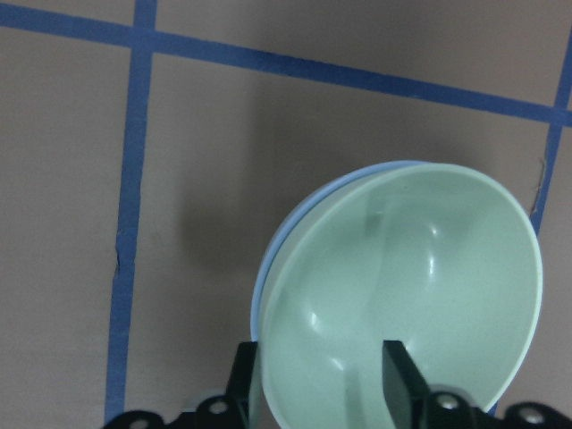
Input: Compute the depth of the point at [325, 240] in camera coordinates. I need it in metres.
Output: 0.217 meters
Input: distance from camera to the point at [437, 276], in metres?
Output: 0.231 meters
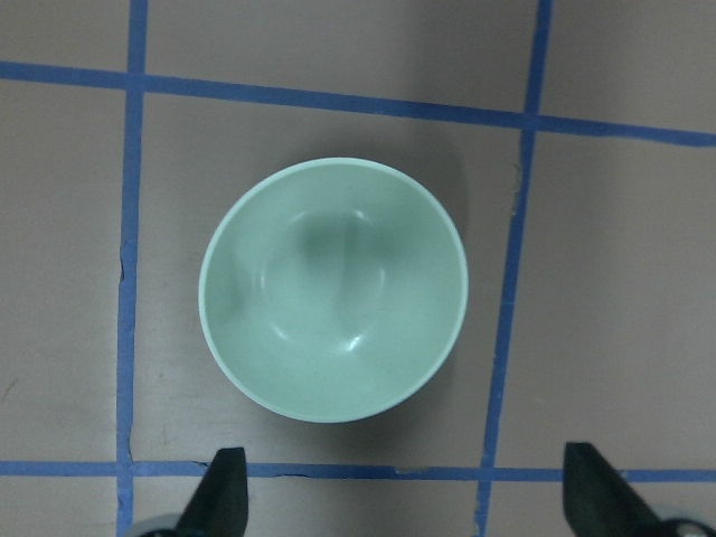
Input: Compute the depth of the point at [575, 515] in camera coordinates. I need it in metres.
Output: 0.137 meters
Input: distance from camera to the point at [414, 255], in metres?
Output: 0.305 meters
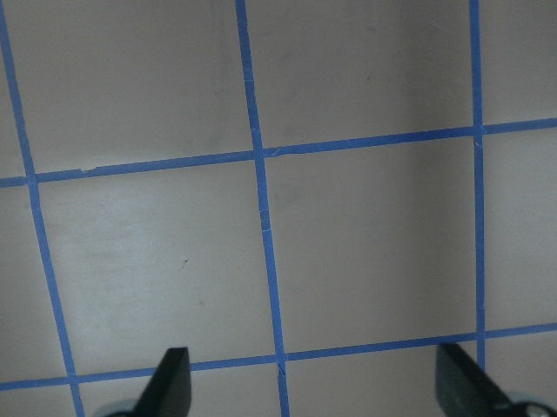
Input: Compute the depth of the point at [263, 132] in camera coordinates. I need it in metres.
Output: 0.435 meters
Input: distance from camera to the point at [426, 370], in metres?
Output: 0.487 meters
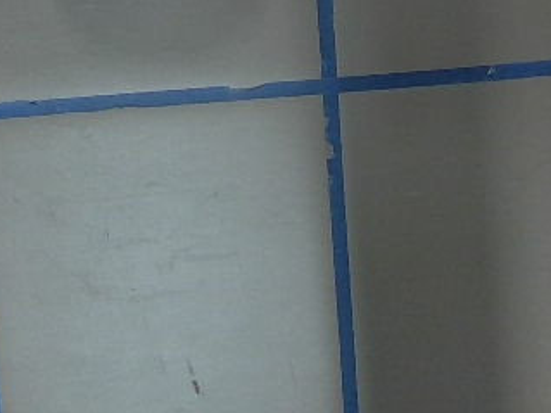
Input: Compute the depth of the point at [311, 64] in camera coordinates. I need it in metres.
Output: 0.507 meters
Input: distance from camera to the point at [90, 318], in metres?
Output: 0.538 meters
